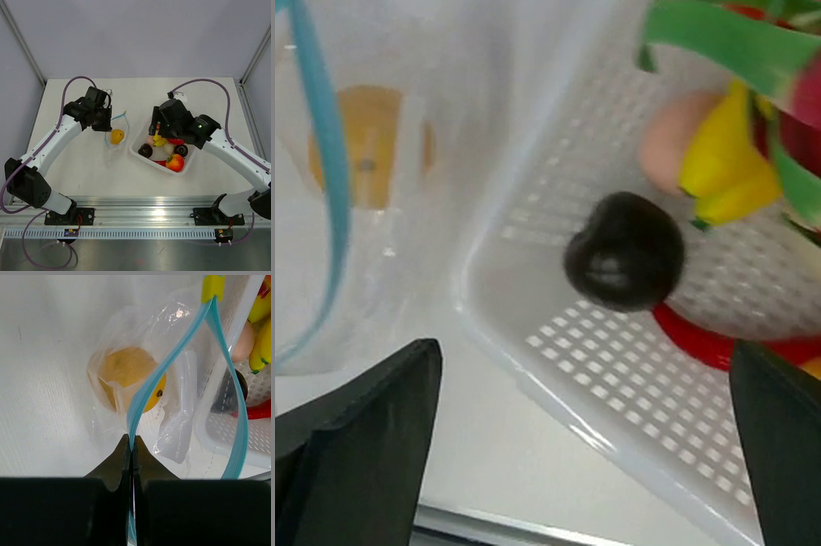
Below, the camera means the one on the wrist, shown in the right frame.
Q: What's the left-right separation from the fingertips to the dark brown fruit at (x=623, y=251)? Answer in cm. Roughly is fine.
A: right 2 centimeters
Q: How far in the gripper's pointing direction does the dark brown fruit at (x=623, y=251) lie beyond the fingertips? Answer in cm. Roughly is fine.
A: about 13 centimeters
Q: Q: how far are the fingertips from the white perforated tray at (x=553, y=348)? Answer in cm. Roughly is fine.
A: about 16 centimeters
